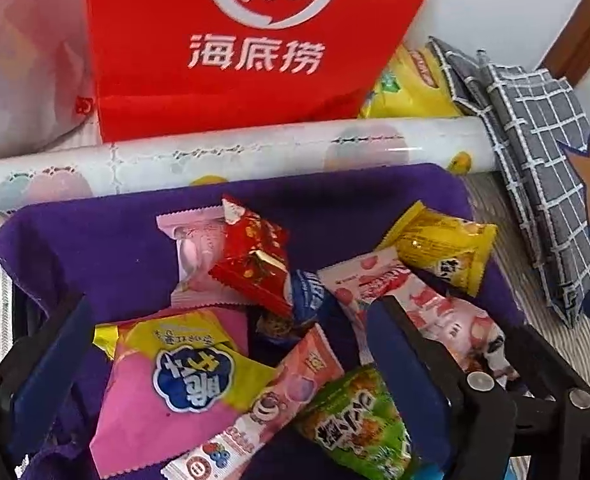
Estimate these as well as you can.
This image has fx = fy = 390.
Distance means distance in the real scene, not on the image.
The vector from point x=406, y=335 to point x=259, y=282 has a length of 14 centimeters.
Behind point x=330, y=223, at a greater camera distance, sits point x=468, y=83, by 9 centimeters.
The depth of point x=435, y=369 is 9 centimeters.
